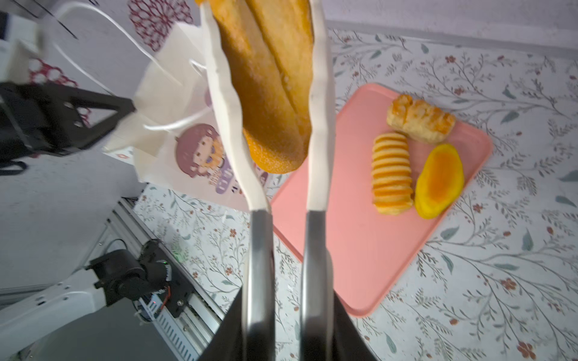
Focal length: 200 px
(1) Depth reading at the braided pastry near [421, 119], in inches?
Solution: 14.3
(2) From end to end, how long is the ridged loaf near [392, 173], in inches?
Solution: 5.7
(3) Between the ridged loaf near [392, 173] and the braided pastry near [421, 119], how far is it, in inches?
Solution: 4.2
